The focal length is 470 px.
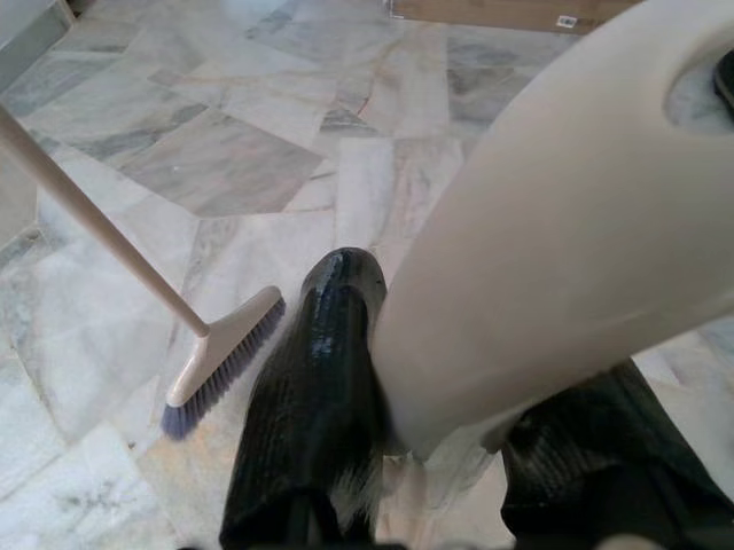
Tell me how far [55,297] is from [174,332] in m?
0.275

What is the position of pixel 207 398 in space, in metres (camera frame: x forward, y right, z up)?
(0.633, -0.219, -0.177)

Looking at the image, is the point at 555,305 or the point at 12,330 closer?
the point at 555,305

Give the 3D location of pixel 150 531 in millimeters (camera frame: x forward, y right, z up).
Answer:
(668, -313, -379)

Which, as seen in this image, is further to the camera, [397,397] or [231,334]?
[231,334]

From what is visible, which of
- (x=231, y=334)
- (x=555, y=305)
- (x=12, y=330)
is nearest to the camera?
(x=555, y=305)

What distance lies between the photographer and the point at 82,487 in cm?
70.9

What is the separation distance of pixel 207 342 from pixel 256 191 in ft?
1.711

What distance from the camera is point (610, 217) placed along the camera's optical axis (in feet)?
0.205

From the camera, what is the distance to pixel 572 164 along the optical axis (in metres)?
0.066

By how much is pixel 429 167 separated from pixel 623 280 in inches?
40.48

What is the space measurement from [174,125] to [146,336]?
60.3cm

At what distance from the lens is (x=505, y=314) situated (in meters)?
0.076

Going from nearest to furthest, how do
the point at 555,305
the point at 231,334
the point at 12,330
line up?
the point at 555,305 < the point at 231,334 < the point at 12,330

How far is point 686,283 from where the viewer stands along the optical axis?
60 millimetres

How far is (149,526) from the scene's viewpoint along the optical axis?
2.202ft

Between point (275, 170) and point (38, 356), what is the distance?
598 millimetres

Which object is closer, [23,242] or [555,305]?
[555,305]

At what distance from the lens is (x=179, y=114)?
3.983ft

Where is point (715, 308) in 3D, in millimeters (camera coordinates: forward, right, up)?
(62, 47, -5)

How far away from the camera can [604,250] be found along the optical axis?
6.4cm

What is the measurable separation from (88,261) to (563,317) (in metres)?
1.074

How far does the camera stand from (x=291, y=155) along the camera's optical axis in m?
1.104
